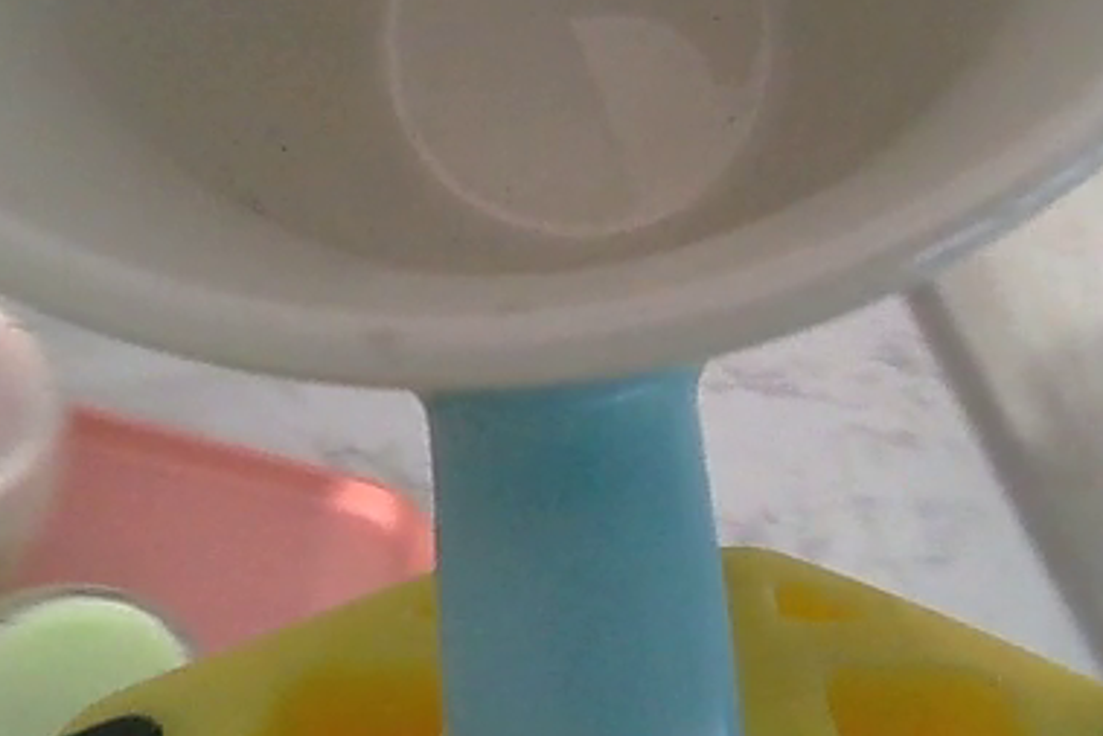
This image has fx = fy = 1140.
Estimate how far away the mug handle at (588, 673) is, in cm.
5.5
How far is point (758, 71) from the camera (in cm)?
12.7
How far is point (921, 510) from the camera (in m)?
0.616
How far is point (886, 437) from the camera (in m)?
0.632
